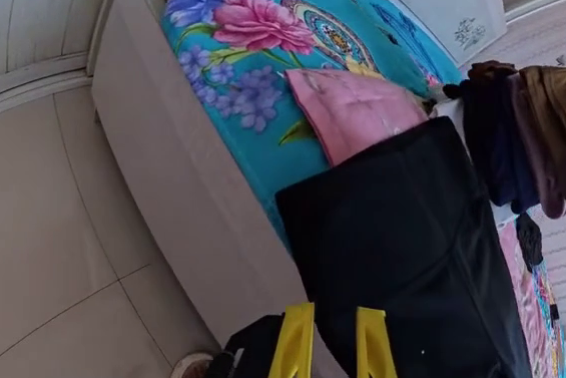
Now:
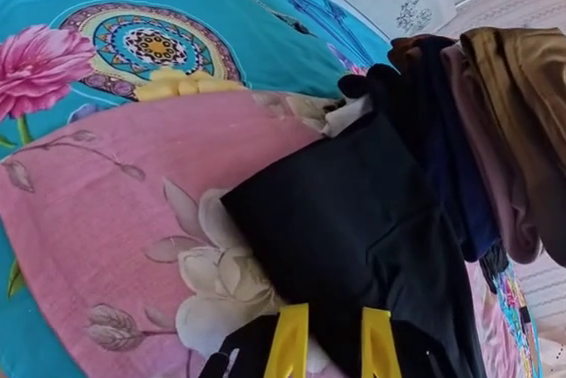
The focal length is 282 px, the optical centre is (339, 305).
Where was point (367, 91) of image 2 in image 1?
[459, 96]
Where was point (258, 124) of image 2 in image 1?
[403, 104]
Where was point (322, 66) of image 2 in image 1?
[410, 71]
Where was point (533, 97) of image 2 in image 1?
[559, 108]
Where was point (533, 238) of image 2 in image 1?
[560, 200]
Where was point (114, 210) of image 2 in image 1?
[362, 120]
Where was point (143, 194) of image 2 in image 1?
[372, 118]
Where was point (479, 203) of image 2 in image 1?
[525, 173]
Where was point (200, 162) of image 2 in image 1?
[389, 114]
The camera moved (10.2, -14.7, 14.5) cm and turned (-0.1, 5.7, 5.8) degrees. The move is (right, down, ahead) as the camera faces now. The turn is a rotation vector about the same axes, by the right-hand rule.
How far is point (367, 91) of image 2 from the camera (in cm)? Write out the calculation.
Match in image 1: (459, 96)
Lens distortion: too large to triangulate
Estimated depth ≈ 24.8 cm
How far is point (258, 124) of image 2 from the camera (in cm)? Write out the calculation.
Match in image 1: (403, 104)
Lens distortion: too large to triangulate
Estimated depth ≈ 21.7 cm
